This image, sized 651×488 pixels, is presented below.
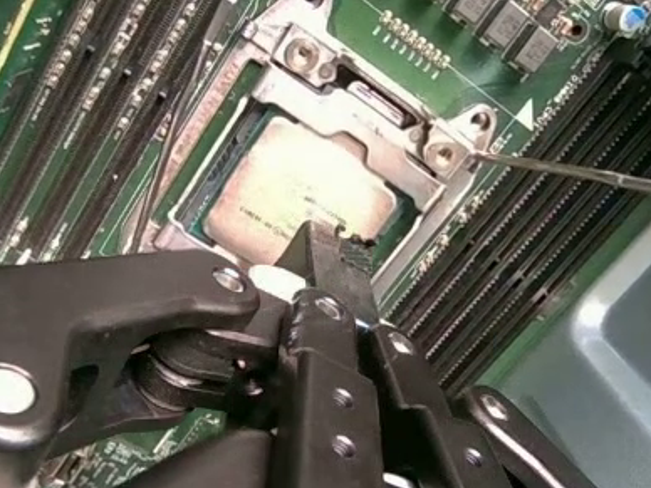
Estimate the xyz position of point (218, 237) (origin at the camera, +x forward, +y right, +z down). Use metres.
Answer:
(0.183, -0.030, -0.002)

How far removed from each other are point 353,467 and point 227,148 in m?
0.117

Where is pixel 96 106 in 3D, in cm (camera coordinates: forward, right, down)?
(17.1, -5.9, -3.6)

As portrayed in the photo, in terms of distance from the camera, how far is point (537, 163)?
16.1 centimetres

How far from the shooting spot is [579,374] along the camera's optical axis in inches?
7.73

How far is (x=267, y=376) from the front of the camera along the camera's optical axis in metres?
0.114

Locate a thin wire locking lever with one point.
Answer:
(598, 173)

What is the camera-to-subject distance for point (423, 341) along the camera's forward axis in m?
0.209

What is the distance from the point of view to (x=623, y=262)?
8.20 inches

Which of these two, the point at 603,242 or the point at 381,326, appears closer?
the point at 381,326

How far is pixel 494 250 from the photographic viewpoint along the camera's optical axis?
0.653ft

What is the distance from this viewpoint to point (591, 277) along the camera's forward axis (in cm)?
21.1

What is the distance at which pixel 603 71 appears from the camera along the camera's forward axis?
7.16 inches

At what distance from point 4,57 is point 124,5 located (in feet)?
0.126

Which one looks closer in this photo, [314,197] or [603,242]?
[314,197]

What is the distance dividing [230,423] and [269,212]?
0.261 ft

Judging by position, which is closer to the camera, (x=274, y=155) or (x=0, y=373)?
(x=0, y=373)

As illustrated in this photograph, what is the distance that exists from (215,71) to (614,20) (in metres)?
0.101
